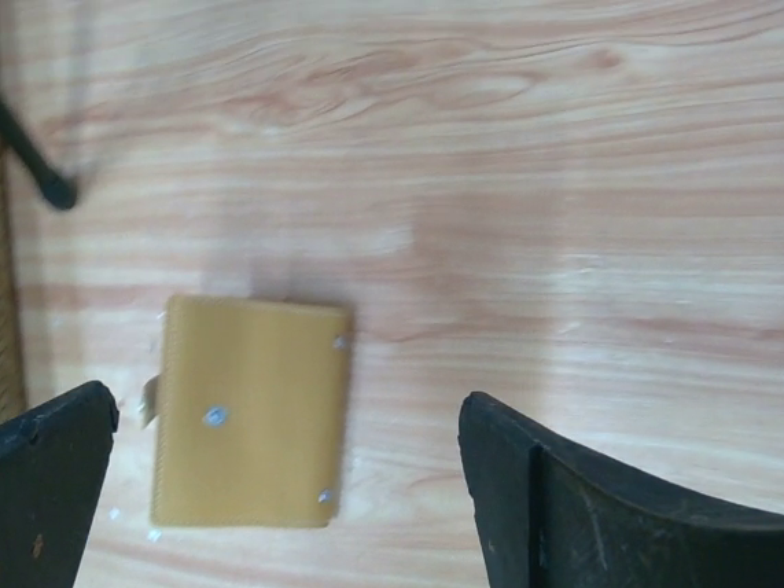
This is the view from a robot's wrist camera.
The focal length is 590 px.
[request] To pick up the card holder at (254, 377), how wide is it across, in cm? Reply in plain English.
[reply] Measured across, the card holder at (254, 377) comes to 8.6 cm.
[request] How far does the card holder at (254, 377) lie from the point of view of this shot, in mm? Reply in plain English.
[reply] The z-distance from the camera to the card holder at (254, 377) is 263 mm.
